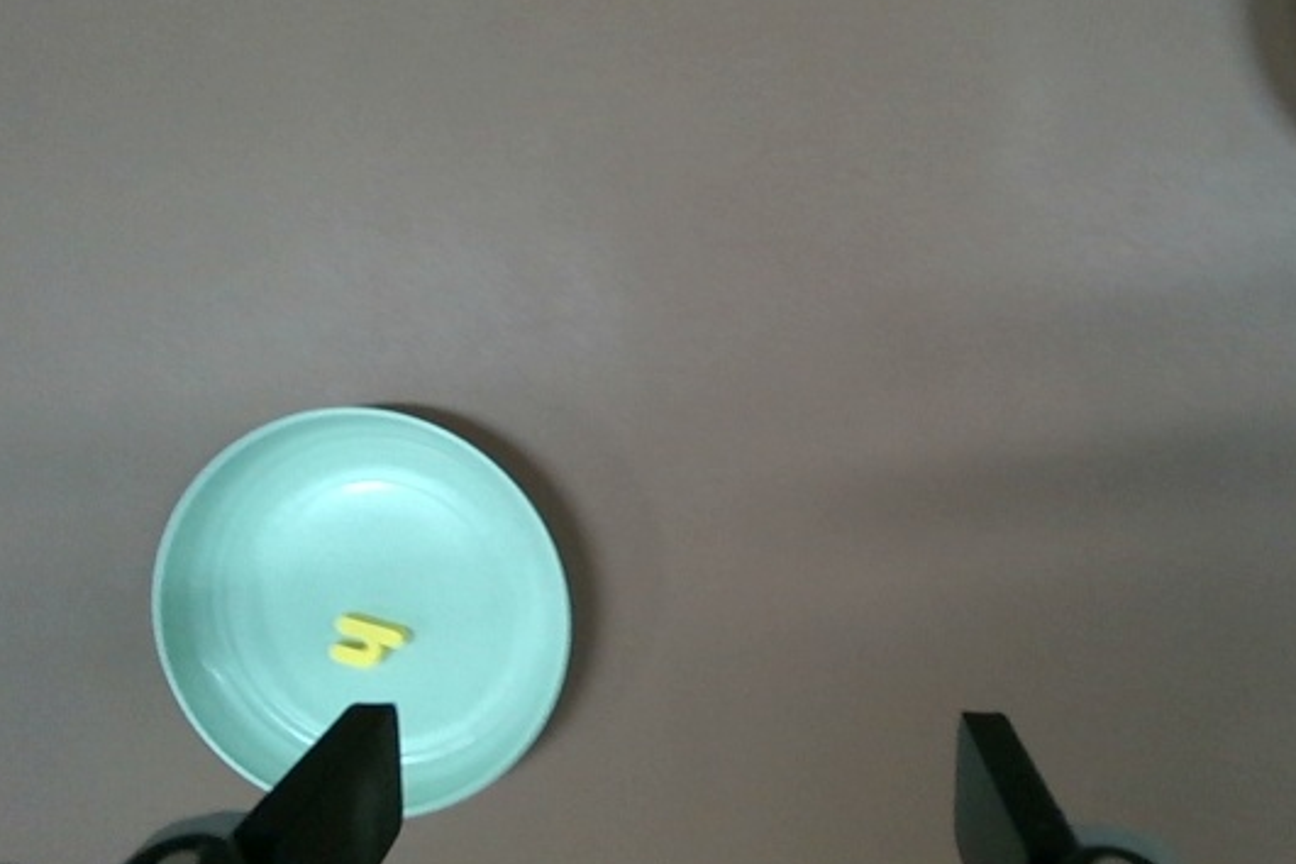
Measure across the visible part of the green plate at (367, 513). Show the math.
Actual size ≈ 19.8 cm
Edges: (157, 567), (568, 643)
Size in pixels = √((568 - 157)² + (643 - 567)²) = 418 px
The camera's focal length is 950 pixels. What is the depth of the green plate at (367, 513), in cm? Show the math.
Depth = focal length · actual size / size in pixels = 950 · 19.8 / 418 = 45.0 cm
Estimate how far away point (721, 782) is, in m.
0.474
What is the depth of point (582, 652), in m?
0.469
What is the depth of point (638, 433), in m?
0.458
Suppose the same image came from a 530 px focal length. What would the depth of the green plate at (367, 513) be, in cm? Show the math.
Depth = focal length · actual size / size in pixels = 530 · 19.8 / 418 = 25.1 cm
